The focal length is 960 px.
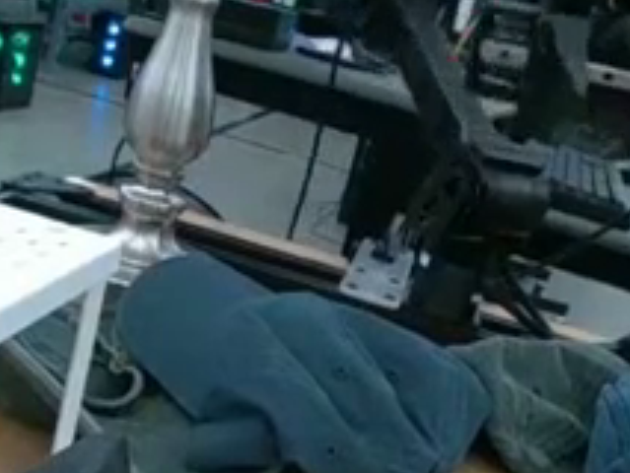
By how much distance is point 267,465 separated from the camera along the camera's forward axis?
466mm

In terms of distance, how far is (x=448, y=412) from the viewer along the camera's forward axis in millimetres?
519

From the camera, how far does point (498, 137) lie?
0.741 m

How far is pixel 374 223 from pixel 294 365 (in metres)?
0.693

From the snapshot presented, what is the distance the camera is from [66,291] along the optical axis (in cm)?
31.9

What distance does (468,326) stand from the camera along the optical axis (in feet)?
2.542

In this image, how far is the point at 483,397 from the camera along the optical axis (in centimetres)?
54.9

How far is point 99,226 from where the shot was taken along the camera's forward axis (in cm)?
76.1

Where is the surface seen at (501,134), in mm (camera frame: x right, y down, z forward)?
(145, -78, 753)

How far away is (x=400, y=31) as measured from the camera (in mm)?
812

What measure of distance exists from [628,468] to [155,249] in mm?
334

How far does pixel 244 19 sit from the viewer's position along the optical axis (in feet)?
4.166

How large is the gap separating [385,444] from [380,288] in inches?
12.58

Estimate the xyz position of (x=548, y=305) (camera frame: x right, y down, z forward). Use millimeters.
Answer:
(213, 64, 873)

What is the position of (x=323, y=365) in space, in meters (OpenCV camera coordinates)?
(0.004, 0.067, 0.492)
